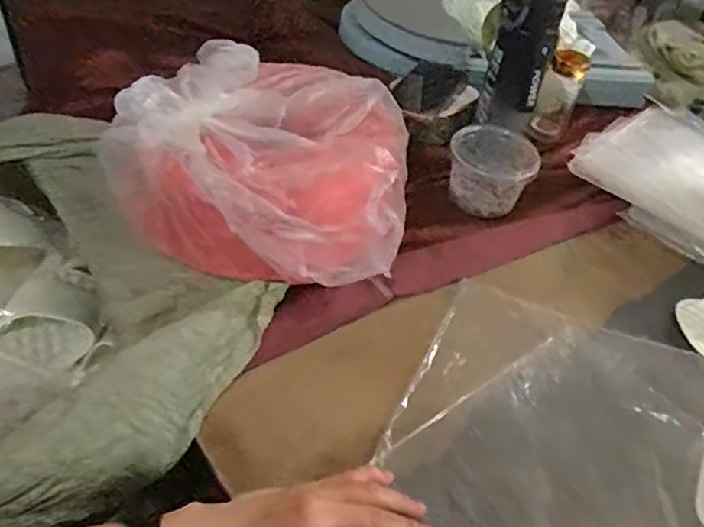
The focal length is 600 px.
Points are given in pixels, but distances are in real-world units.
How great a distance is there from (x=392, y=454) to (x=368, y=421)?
0.036 m

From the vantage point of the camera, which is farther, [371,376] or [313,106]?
[313,106]

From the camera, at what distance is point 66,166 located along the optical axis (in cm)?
75.3

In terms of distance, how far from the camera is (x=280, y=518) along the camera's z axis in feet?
1.401

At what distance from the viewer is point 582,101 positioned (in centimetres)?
95.7

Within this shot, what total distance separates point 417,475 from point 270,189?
281mm

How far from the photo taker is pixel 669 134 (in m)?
0.885

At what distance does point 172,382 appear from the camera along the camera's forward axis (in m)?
0.527

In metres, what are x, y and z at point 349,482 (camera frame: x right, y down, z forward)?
(-0.001, 0.174, 0.476)

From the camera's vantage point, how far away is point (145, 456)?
20.11 inches

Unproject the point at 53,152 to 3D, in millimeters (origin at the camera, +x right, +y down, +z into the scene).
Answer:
(-364, -136, 751)

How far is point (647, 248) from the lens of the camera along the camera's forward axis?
70.1 cm

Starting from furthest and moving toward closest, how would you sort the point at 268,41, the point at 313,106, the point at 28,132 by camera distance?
the point at 268,41 > the point at 28,132 > the point at 313,106

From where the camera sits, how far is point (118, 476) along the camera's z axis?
0.510 metres

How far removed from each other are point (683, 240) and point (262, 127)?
0.511m

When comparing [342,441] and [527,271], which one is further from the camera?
[527,271]

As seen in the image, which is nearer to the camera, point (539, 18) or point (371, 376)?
point (371, 376)

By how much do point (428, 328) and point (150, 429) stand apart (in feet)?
0.906

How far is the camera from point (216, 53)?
1.904ft

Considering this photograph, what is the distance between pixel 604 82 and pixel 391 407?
2.255 ft

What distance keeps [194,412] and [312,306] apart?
151mm

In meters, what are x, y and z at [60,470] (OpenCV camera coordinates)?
(-0.231, 0.164, 0.489)

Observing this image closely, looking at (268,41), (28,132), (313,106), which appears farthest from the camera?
(268,41)
